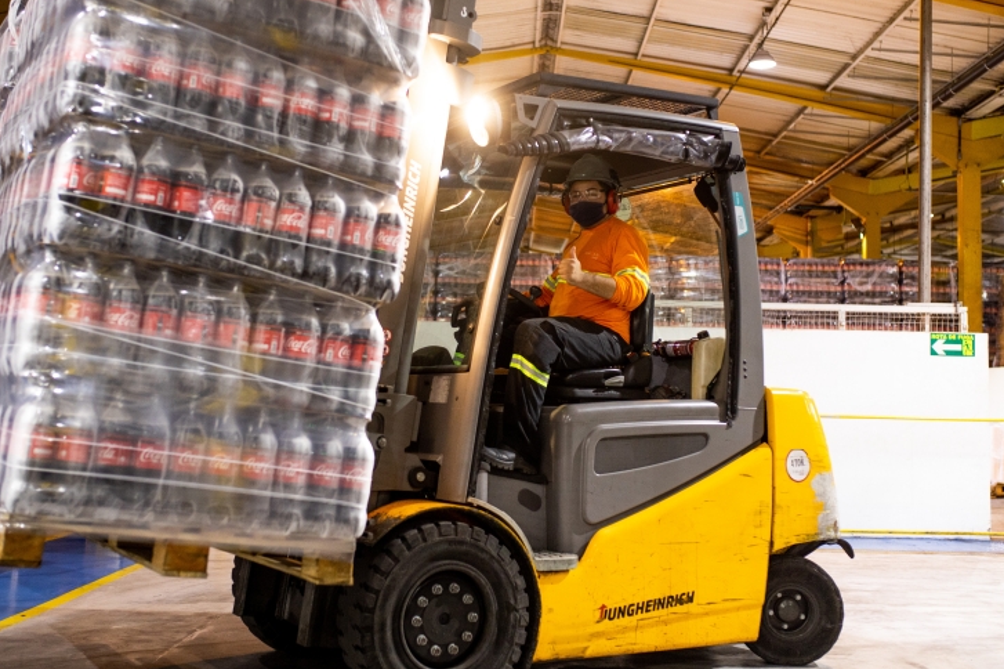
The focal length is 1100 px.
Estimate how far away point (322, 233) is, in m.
3.709
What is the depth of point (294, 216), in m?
3.646
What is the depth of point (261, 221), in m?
3.594
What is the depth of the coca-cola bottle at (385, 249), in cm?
386.1
